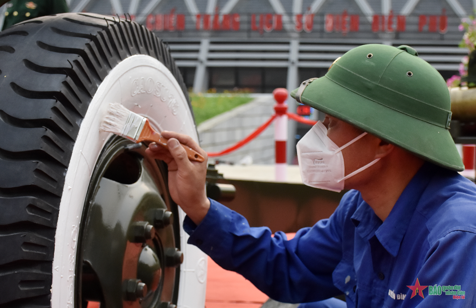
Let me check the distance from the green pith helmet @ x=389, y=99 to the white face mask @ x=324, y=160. 17.4 centimeters
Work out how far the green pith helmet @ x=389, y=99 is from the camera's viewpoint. 117.4 centimeters
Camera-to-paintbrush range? 115.9 centimeters
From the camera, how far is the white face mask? 127.8 centimeters
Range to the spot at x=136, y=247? 120.5 centimeters
